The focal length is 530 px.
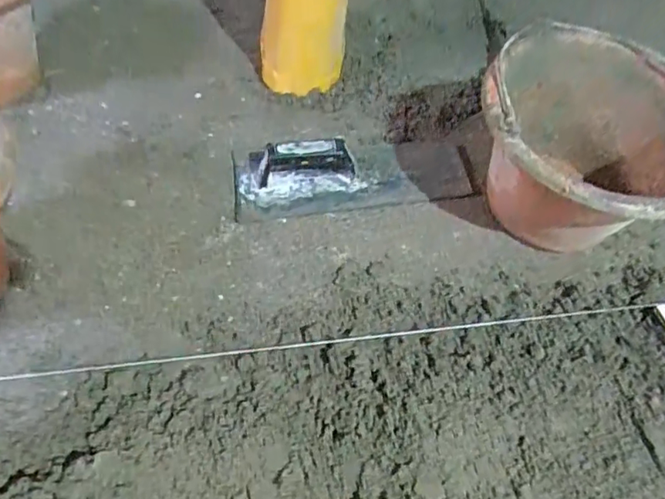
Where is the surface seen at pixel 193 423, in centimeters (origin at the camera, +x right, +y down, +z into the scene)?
(-12.0, 15.0, 46.0)

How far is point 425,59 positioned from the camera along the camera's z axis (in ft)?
2.86

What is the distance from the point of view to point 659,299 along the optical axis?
1.890 feet

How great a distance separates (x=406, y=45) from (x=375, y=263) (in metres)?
0.44

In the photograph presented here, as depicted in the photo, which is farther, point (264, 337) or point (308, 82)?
point (308, 82)

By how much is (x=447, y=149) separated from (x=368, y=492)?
445 mm

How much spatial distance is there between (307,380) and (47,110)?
0.56 m

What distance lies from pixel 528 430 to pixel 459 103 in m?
0.46

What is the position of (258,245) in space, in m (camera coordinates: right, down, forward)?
(-0.085, -0.005, 0.618)

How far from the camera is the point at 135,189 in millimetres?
680

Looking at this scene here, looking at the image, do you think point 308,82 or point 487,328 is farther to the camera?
point 308,82

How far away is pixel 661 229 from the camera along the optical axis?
2.236 feet

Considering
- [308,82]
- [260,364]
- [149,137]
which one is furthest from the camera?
[308,82]

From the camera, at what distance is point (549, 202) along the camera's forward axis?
21.40 inches

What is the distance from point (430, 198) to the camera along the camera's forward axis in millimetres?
666

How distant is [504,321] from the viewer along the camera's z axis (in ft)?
1.80

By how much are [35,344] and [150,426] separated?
0.541 feet

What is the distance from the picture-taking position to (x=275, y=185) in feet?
2.16

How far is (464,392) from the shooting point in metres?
0.49

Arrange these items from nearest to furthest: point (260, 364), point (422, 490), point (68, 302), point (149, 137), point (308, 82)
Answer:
1. point (422, 490)
2. point (260, 364)
3. point (68, 302)
4. point (149, 137)
5. point (308, 82)

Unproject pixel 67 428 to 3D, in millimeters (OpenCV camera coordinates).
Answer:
(-229, 155, 462)

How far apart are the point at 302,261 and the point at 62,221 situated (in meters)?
0.30
